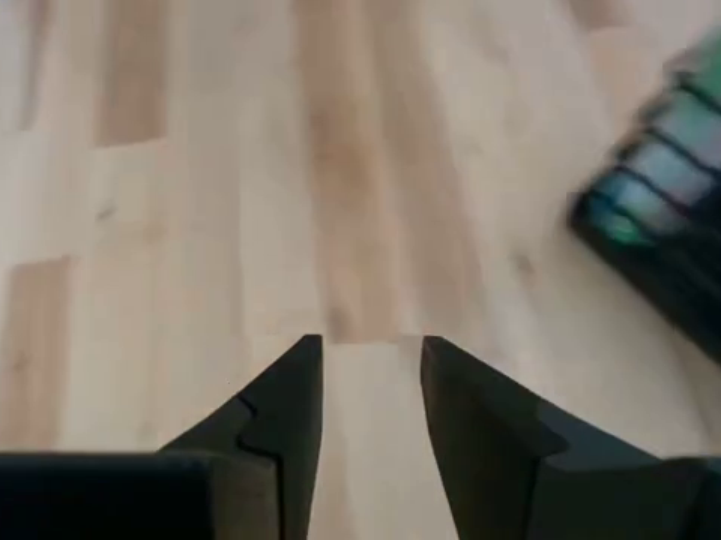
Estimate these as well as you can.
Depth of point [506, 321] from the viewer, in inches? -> 9.4 in
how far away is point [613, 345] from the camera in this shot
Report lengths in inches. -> 9.2 in
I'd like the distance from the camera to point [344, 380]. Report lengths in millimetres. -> 229 mm
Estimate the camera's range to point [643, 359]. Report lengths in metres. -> 0.230 m
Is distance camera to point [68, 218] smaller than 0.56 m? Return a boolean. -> true
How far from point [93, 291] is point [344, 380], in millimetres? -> 143 mm
